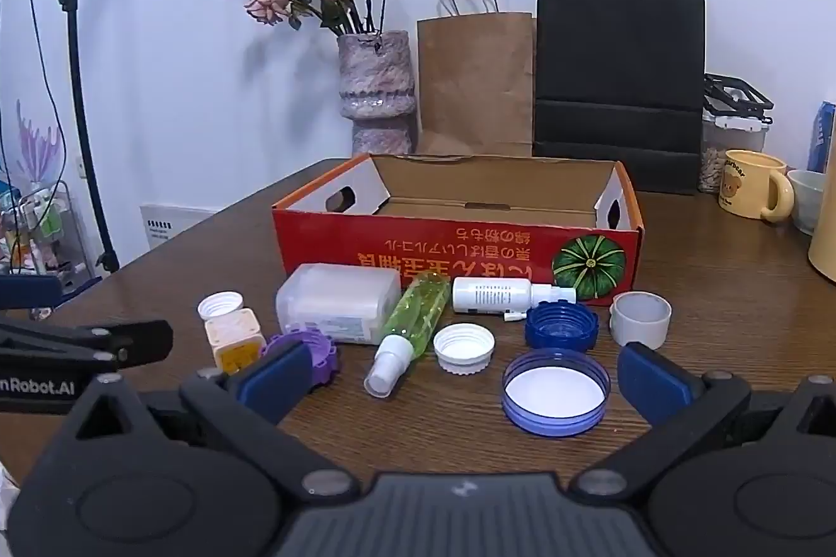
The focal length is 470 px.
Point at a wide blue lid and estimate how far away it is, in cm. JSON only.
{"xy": [557, 390], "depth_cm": 28.4}
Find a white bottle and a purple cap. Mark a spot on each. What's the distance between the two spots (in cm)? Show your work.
White bottle: pixel (502, 293), depth: about 36.3 cm
Purple cap: pixel (323, 346), depth: about 30.7 cm
Difference across the image: about 13.0 cm
Depth difference = 36.3 - 30.7 = 5.6 cm
Distance = sqrt(difference across the image^2 + depth difference^2) = sqrt(13.0^2 + 5.6^2) = 14.2 cm
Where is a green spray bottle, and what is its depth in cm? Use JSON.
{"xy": [412, 321], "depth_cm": 32.5}
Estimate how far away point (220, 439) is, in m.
0.064
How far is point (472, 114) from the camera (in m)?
0.761
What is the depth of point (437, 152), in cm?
80.4
